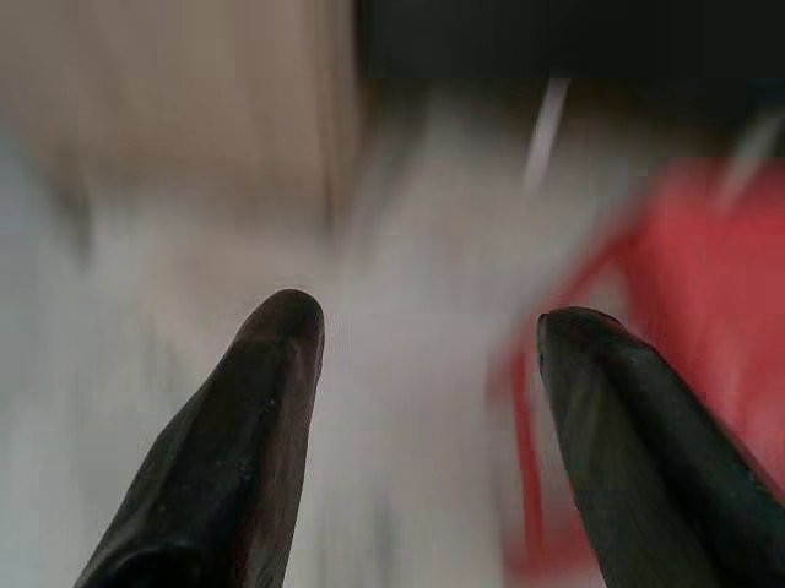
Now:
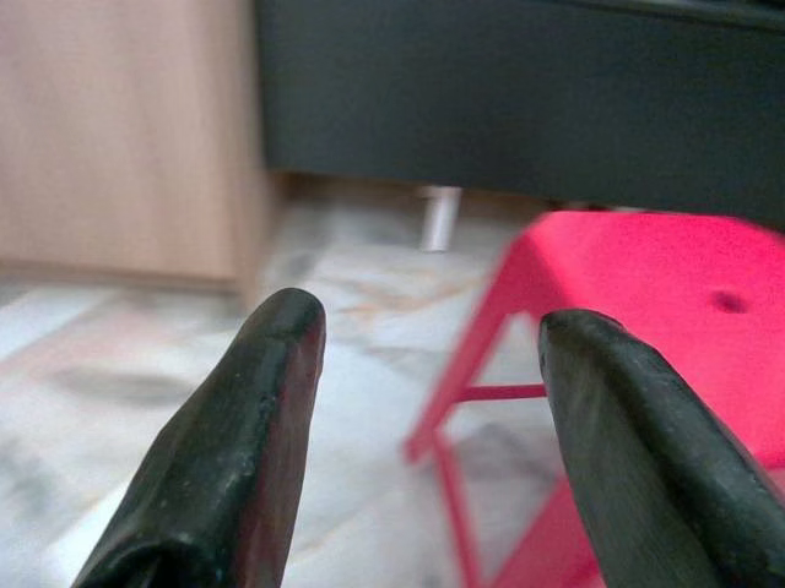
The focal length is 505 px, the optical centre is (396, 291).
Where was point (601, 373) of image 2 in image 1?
on the gripper
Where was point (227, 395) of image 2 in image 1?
on the gripper
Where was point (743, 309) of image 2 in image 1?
out of view
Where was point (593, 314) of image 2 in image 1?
on the gripper
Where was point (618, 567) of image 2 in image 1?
on the gripper
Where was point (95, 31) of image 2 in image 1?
out of view
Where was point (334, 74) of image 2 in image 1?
out of view
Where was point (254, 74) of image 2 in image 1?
out of view
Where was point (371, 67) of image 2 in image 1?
out of view
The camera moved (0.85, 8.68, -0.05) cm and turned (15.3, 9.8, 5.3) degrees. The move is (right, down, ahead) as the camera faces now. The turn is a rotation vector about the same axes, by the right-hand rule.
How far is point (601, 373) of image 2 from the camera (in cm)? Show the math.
Match in image 1: it moves with the camera, so can't triangulate
Depth: about 7.6 cm
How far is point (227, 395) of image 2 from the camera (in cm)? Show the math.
Match in image 1: it moves with the camera, so can't triangulate
Depth: about 6.4 cm
